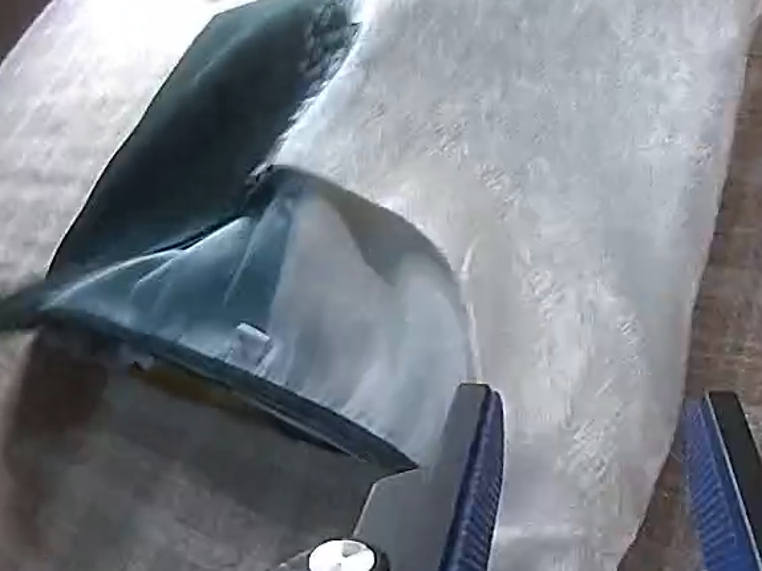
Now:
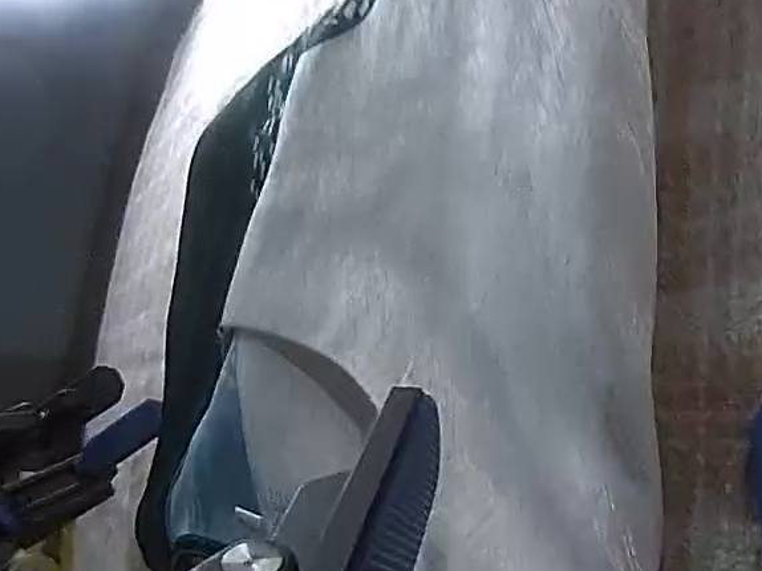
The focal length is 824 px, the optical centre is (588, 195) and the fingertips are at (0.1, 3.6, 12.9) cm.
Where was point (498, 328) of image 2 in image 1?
[581, 259]
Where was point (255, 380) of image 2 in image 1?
[309, 222]
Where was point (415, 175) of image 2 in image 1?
[510, 126]
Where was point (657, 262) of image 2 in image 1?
[709, 249]
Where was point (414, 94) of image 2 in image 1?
[521, 70]
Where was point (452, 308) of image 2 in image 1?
[534, 230]
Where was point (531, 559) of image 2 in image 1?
[599, 403]
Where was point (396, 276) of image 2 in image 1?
[478, 187]
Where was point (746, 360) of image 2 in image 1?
out of view
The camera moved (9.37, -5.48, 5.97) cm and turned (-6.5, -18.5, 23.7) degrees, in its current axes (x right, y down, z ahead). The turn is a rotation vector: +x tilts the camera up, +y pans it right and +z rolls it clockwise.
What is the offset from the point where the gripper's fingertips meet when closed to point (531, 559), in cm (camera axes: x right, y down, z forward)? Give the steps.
Same point in image 1: (599, 403)
Lens distortion: large, but it mostly cancels out here
With the camera's turn undone = (599, 403) rotated by (6.5, 18.5, -23.7) degrees = (935, 240)
Parallax in x = 935 - 531 = 404 px
Pixels from centre = 935 - 588 = 347 px
Depth = (focal length · move right - pixels from centre · move ahead) / parallax = (824 · 9.37 - 347 · 5.97) / 404 = (7720.88 - 2071.59) / 404 = 5649.29 / 404 = 14.0 cm
Right of the camera ≈ -1.0 cm
Down from the camera ≈ 6.7 cm
Offset = (right, down, depth) - fingertips = (-1.0, 6.7, 14.0) - (0.1, 3.6, 12.9) = (-1.1, 3.1, 1.1) cm
Is that point where the fingertips would close? no
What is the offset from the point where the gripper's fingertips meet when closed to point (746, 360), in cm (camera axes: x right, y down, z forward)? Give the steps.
Same point in image 1: out of view, so can't triangulate
Depth ≈ 13.6 cm
Right of the camera = (x - centre x) · depth / focal length = (746 - 588) · 13.6 / 824 = 2.6 cm
Down from the camera = (y - centre y) · depth / focal length = (360 - 195) · 13.6 / 824 = 2.7 cm
Offset = (right, down, depth) - fingertips = (2.6, 2.7, 13.6) - (0.1, 3.6, 12.9) = (2.5, -0.9, 0.7) cm
Is that point where the fingertips would close? maybe
